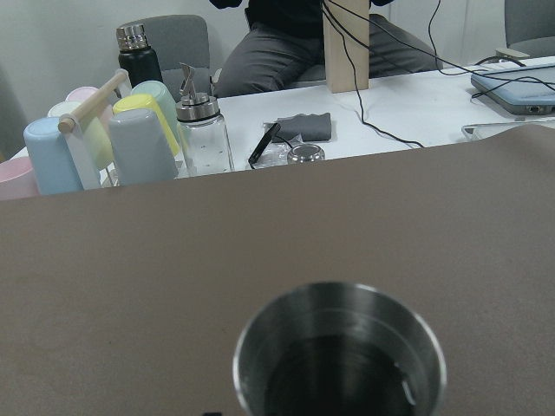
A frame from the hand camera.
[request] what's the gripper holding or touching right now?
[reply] can't tell, no gripper fingers are clearly visible
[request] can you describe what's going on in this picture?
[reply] a shiny metal cup-like container sits at the front, against a plain brown surface. behind it there's a white table with a rack of pastel cups, a glass pump bottle, a dark bottle and some black cables. someone in dark clothes is sitting on the far side, with grey chairs around.
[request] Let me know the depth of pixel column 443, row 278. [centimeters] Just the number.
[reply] 27.3
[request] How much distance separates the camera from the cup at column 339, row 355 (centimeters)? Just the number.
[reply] 11.9
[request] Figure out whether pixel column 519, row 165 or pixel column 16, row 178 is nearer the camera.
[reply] pixel column 519, row 165
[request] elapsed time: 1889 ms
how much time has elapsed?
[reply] 1889 ms have elapsed.
